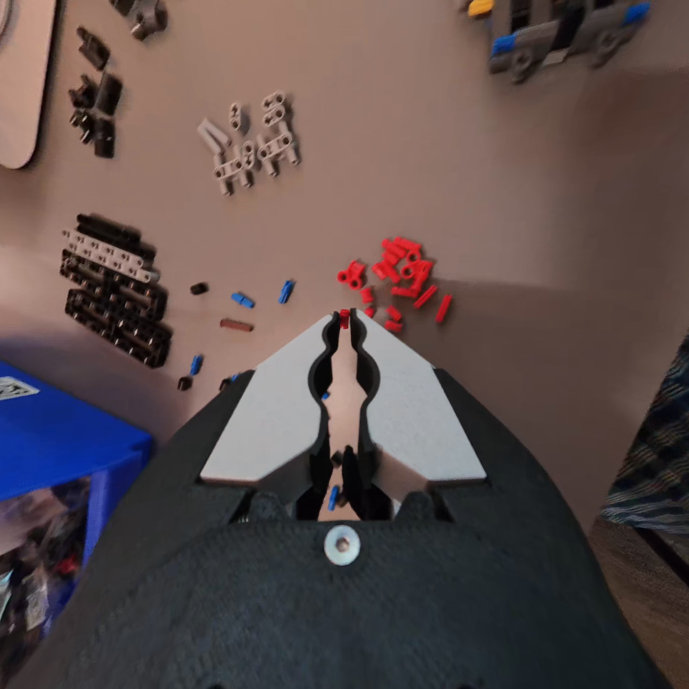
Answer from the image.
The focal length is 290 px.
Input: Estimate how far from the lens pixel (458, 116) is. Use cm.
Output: 15.3 centimeters
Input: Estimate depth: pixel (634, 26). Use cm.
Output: 12.7 centimeters
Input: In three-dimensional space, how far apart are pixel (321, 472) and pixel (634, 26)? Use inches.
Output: 8.8 inches
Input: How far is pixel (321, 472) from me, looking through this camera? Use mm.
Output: 76 millimeters
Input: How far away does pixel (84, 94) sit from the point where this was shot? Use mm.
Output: 212 millimeters
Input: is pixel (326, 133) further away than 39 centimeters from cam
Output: no
